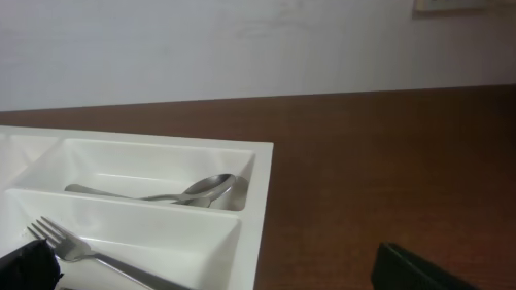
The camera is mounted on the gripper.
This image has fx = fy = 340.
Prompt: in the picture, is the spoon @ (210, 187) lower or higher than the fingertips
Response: The spoon @ (210, 187) is higher in the picture.

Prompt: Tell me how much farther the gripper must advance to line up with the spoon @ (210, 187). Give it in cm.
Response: Still 23.7 cm.

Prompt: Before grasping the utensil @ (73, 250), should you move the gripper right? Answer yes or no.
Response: No.

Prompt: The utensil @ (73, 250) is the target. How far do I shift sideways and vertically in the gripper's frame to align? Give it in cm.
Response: Move 13.3 cm to the left and 16.1 cm down.

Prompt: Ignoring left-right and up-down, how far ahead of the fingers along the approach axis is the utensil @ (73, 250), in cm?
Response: Roughly 17.1 cm.

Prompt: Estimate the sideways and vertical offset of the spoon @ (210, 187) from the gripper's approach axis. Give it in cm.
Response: To line the gripper up with the spoon @ (210, 187) in its own frame, it should move 0.2 cm to the left and 13.2 cm down.

